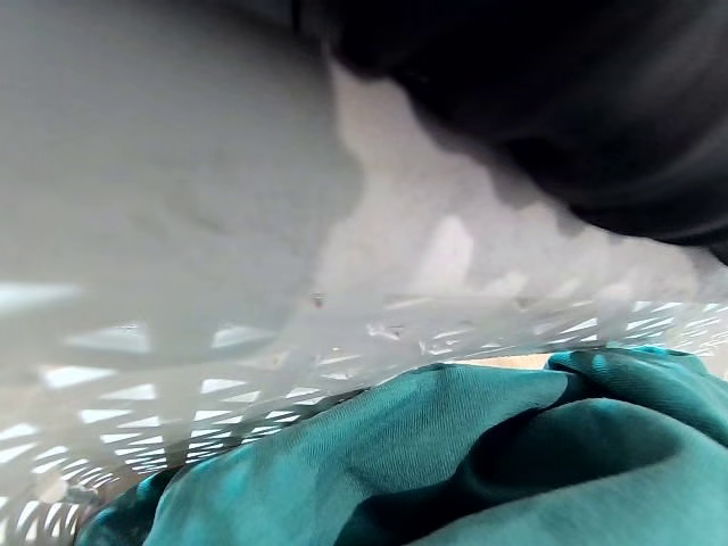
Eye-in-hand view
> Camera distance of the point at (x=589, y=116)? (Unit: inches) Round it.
2 in
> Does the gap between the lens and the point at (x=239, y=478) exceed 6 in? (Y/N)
N
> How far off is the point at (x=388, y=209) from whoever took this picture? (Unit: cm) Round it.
6 cm
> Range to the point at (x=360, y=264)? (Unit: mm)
66 mm
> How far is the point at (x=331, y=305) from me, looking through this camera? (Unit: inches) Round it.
3 in
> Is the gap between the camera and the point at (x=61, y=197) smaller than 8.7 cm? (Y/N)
Y
